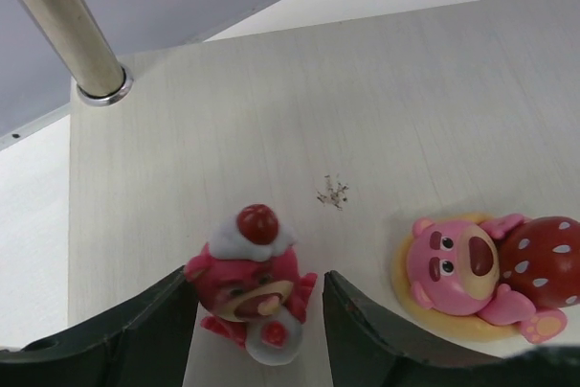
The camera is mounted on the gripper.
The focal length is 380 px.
the strawberry cake toy @ (x=245, y=277) from gripper fingertips:
1.0 inches
